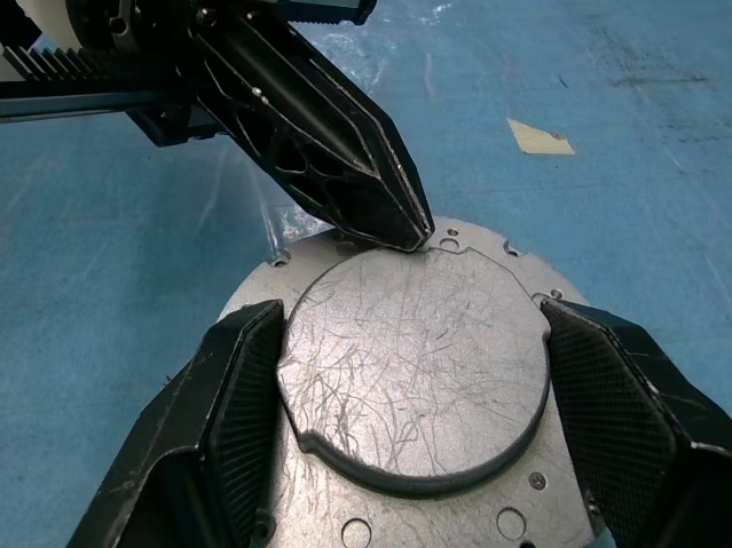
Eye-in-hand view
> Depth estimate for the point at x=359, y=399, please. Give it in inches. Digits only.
3.3
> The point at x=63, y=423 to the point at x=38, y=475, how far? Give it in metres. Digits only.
0.014
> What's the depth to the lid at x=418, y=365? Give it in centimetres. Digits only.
8.9
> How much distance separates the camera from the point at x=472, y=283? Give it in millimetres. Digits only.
103
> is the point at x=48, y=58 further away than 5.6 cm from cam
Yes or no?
Yes.
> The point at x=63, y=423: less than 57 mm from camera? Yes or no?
No.
